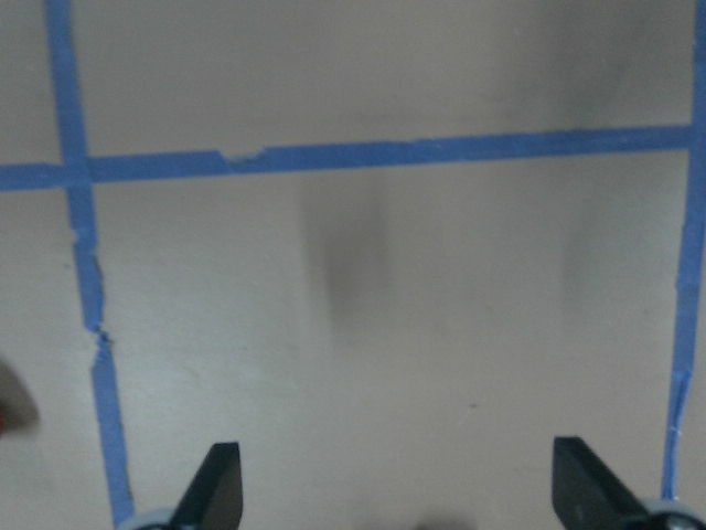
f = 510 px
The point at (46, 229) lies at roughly 19.3 cm from the camera.
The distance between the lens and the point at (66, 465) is 21.1 cm.
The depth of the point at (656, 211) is 20.7 cm.
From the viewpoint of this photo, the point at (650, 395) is 22.2 cm away.
